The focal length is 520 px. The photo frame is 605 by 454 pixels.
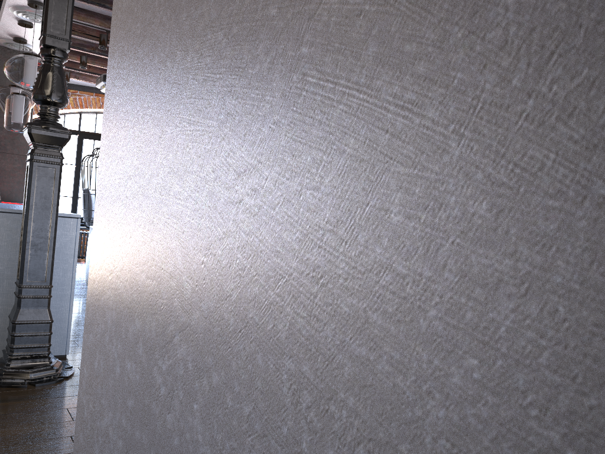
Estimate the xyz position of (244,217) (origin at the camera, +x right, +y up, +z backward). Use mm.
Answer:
(-59, 13, -534)

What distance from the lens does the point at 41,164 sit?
104 inches

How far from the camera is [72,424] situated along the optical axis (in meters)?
2.16

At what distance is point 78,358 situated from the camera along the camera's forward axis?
308cm

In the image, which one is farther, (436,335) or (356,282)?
(356,282)

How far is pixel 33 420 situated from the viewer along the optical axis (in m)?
2.17

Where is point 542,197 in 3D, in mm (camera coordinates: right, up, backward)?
(122, 17, -266)

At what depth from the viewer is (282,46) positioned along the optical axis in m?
0.49

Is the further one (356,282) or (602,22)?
(356,282)

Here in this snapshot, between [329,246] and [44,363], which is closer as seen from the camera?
[329,246]

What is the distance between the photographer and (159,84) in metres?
0.79

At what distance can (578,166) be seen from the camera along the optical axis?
0.25 metres

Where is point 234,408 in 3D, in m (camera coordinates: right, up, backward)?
(-0.07, -0.18, -0.52)

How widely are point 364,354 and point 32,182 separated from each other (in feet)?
8.77

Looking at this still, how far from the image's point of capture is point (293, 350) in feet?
1.45

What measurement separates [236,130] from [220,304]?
0.19 m

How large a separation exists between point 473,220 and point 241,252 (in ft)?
0.93

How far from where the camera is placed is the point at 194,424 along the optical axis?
0.60 meters

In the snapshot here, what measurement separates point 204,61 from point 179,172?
5.7 inches

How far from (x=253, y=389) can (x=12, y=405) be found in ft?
7.45

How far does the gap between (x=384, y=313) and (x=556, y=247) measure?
0.13m

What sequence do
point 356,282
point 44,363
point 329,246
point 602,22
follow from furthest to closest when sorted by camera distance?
1. point 44,363
2. point 329,246
3. point 356,282
4. point 602,22

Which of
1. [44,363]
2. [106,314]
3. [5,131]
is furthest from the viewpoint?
[5,131]
